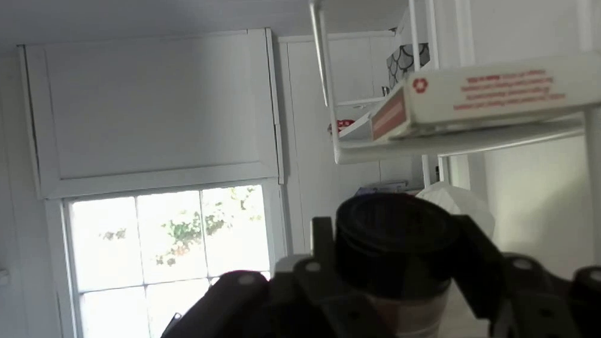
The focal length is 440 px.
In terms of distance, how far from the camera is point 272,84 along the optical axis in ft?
4.963

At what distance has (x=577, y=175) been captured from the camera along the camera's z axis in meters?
0.216

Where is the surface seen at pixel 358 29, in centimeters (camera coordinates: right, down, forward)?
(20.6, -49.5, 158.1)

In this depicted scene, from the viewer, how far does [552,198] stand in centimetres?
24.2

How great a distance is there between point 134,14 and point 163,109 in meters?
0.311

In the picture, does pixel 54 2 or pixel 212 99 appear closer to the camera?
pixel 54 2

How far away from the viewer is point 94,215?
155.7 cm

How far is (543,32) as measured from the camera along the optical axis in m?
0.239

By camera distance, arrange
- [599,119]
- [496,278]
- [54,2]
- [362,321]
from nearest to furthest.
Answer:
[362,321] → [496,278] → [599,119] → [54,2]

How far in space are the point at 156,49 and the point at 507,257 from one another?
1.545m

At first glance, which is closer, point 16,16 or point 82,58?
point 16,16

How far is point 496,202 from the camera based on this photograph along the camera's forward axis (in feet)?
1.070

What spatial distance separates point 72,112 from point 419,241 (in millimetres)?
1596

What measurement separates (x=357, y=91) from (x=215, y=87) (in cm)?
48.9

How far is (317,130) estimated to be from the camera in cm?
153.9

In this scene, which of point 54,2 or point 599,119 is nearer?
point 599,119

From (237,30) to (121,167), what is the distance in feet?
2.002

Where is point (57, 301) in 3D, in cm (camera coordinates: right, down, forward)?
(-84.9, 46.5, 154.4)

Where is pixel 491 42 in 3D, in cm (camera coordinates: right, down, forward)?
(13.5, -8.9, 31.2)

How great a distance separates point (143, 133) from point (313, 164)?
589 mm

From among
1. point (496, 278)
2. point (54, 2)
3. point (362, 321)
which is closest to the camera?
point (362, 321)

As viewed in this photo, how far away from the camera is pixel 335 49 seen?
5.105 ft

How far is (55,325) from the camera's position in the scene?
1551 millimetres
